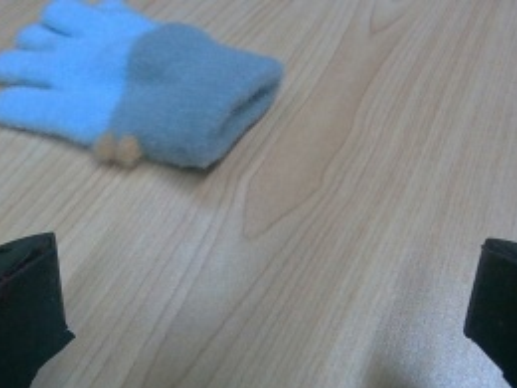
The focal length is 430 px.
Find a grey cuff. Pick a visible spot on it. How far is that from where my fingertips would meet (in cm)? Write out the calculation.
Where the fingertips would meet: pixel (261, 267), depth ≈ 11.4 cm
Grey cuff: pixel (201, 84), depth ≈ 15.5 cm
Ahead = object depth − fingertip depth = 15.5 − 11.4 = 4.1 cm
Right of the fingertips ≈ -1.8 cm
Down from the fingertips ≈ -6.3 cm
Total distance = √(ahead² + right² + down²) = √(4.1² + (-1.8)² + (-6.3)²) = 7.7 cm
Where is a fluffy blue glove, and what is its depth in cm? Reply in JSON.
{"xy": [126, 84], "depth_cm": 16.8}
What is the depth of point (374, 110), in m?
0.170
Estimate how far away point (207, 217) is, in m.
0.144
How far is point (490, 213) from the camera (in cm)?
13.9
